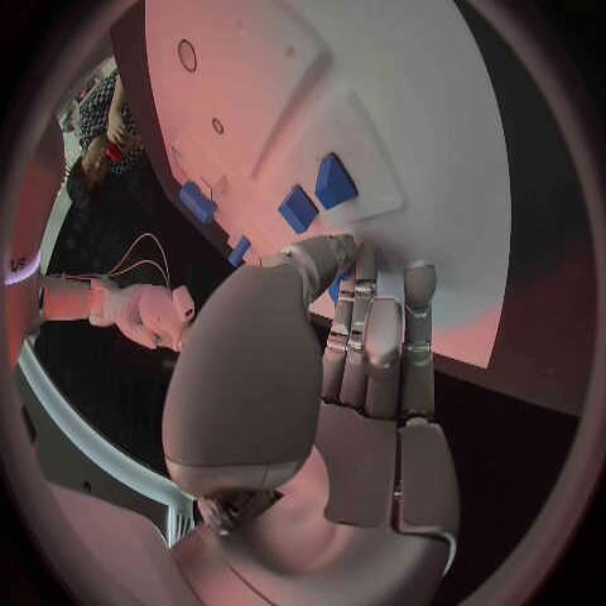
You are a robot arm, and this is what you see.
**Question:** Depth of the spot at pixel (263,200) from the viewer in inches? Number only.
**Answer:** 5.9

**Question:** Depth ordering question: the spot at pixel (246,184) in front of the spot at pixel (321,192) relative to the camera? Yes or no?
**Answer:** no

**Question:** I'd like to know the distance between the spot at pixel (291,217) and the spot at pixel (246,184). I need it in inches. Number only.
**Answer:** 3.1

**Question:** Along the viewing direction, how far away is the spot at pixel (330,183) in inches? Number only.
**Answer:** 2.8

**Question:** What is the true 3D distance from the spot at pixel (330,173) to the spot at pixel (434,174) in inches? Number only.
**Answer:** 1.9

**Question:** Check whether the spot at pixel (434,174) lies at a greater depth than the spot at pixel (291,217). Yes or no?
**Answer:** no

